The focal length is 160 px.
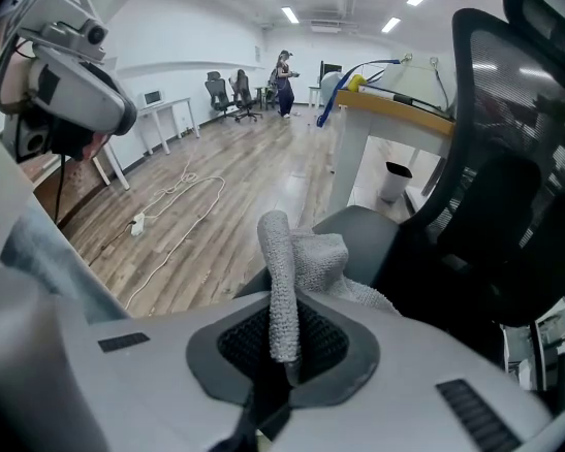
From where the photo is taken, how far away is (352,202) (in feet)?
3.752

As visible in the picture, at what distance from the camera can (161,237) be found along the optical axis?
96.2 cm

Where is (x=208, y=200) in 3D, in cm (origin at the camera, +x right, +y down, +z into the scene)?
(-62.1, -20.5, 122.1)

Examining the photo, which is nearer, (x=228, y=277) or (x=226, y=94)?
(x=228, y=277)

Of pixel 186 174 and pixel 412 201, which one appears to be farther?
pixel 186 174

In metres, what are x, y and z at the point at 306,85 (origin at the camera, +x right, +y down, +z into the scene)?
(0.664, -4.171, 3.541)

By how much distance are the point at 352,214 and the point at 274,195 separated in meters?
1.110

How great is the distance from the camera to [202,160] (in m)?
1.754

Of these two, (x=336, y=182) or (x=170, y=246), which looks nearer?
(x=336, y=182)

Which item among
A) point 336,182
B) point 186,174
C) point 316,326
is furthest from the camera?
point 186,174

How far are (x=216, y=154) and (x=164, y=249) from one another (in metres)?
1.473

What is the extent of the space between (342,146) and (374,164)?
5.648ft

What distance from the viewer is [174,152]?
204.6cm

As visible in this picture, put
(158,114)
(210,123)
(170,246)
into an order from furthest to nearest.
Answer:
1. (210,123)
2. (158,114)
3. (170,246)

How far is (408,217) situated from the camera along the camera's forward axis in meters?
1.018

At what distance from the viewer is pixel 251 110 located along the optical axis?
12.265 ft

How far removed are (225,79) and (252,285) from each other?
4471mm

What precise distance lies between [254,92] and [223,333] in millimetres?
5441

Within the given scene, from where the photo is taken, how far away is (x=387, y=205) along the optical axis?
3.655 feet

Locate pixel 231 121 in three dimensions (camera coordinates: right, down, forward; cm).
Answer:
(-126.0, -252.3, 321.9)

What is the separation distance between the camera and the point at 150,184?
1444mm

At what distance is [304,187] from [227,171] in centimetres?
83.1

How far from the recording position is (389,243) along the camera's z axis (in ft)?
0.474
